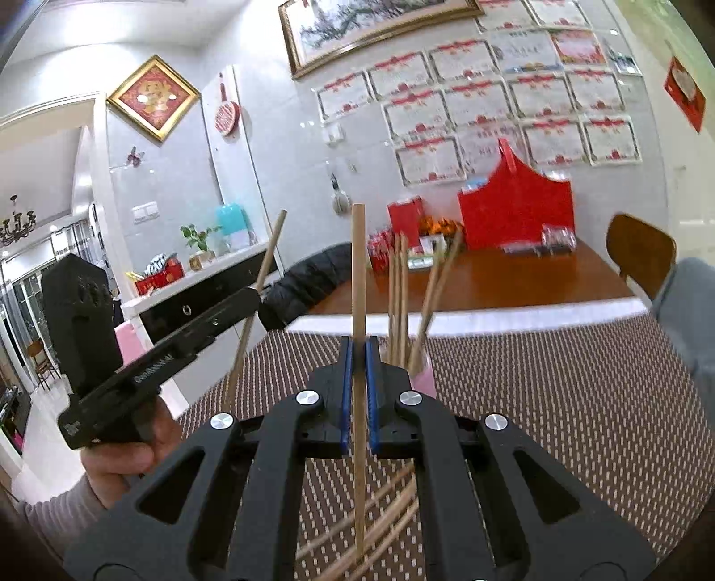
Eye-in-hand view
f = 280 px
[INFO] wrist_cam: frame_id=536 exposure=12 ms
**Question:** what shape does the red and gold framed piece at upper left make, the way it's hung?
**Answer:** A diamond

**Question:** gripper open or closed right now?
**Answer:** It's closed, with a thin wooden stick between the fingertips.

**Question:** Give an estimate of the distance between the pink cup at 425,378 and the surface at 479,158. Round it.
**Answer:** 39 inches

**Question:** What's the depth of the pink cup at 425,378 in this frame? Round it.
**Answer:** 10 inches

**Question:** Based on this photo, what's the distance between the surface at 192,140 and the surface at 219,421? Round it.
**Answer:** 75 inches

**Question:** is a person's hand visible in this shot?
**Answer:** Yes, on the left

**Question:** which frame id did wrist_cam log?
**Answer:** 536

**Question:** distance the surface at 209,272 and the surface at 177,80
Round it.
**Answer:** 54 inches

